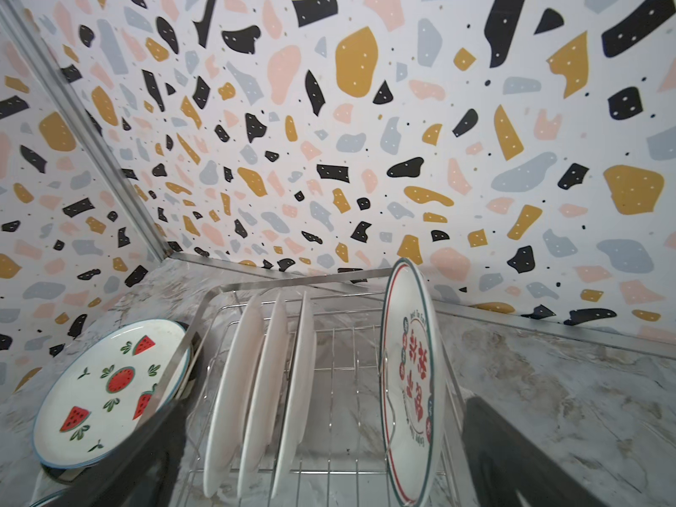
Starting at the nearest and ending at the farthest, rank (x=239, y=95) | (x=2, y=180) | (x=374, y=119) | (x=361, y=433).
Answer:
(x=361, y=433), (x=374, y=119), (x=239, y=95), (x=2, y=180)

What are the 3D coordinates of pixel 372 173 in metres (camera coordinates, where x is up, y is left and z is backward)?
(0.109, -0.048, -0.412)

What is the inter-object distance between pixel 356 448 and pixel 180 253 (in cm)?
62.2

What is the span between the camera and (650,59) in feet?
0.834

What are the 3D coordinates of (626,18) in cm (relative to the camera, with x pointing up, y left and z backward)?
(18.3, -23.9, -24.6)

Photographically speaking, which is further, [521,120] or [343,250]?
[343,250]

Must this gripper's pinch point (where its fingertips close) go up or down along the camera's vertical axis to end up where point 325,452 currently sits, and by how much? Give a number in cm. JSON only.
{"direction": "down", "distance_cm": 16.7}

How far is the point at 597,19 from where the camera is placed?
25.1 centimetres

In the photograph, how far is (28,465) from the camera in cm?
36.9

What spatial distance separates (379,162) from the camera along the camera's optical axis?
39.7 cm

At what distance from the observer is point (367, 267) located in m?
0.522

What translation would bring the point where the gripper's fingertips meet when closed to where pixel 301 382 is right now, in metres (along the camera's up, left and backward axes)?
(-0.047, 0.025, -0.133)

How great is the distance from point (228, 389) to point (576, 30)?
0.416 metres

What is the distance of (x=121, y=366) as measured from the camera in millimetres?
430

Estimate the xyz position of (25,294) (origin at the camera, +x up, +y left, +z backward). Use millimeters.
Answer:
(-72, 596, -514)

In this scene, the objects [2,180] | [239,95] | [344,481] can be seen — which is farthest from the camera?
[2,180]

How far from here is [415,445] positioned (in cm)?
24.0

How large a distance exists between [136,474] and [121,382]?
1.497 feet

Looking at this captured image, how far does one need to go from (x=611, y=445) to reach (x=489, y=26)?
41.0 cm

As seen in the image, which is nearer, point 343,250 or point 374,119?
point 374,119

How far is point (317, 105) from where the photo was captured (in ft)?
1.251

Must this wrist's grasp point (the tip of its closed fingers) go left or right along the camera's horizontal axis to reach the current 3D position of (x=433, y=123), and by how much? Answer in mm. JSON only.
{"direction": "right", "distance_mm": 119}

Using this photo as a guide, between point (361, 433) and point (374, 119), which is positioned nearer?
point (361, 433)

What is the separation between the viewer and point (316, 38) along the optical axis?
334 millimetres

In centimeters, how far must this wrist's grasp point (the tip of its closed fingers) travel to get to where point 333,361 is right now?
33.6

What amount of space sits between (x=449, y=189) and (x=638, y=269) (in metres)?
0.233

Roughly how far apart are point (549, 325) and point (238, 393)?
43.6 cm
